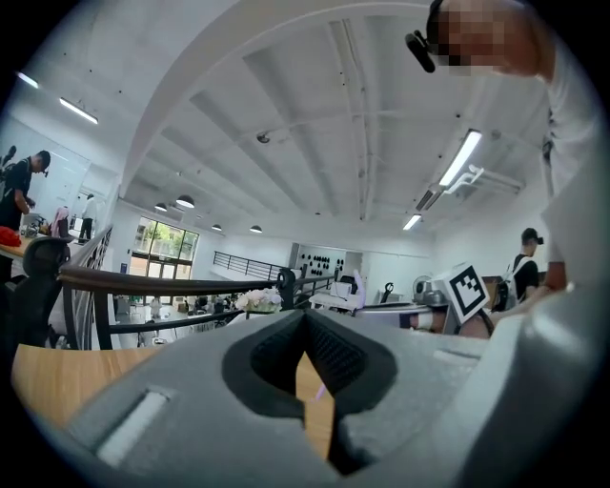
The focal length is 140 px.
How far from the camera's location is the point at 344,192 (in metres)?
4.461

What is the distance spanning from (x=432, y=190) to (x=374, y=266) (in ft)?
13.035

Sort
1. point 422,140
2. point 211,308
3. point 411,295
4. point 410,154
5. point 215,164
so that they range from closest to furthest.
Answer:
point 422,140 → point 410,154 → point 215,164 → point 411,295 → point 211,308

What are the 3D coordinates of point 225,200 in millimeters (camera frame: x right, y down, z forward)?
(-3514, -1844, 5792)

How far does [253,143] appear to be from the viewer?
299.3 centimetres

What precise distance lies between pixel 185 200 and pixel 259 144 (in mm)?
2415

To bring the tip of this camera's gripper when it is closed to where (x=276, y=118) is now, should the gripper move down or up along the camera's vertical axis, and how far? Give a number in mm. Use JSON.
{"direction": "up", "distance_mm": 2335}

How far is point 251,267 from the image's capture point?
272.94 inches

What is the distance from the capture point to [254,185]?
16.322ft

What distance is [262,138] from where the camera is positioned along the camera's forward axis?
71.57 inches

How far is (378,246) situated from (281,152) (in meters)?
4.900

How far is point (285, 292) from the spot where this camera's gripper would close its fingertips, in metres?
1.188

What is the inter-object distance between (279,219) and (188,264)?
225.70 inches

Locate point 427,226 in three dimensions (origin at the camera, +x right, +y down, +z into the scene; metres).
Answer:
(4.772, -0.612, 4.586)

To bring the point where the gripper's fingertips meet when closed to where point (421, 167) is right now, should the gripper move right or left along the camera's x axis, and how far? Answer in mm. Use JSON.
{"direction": "right", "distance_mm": 2472}

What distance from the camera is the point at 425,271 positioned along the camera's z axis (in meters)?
4.658

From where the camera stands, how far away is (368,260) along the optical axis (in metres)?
5.741

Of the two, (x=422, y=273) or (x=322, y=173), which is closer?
(x=322, y=173)

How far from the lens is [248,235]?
7310mm

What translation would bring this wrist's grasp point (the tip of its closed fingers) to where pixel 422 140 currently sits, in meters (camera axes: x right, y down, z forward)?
(2.058, -1.835, 1.666)

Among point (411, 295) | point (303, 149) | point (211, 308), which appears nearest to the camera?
point (303, 149)

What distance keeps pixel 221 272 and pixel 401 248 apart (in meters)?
8.883

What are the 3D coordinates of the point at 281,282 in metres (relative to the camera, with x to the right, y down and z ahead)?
(-0.199, 0.352, 1.211)

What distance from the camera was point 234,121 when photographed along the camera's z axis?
232.0 cm

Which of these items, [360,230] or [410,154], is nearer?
[410,154]

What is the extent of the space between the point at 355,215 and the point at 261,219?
15.205 feet

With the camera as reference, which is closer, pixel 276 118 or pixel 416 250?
pixel 276 118
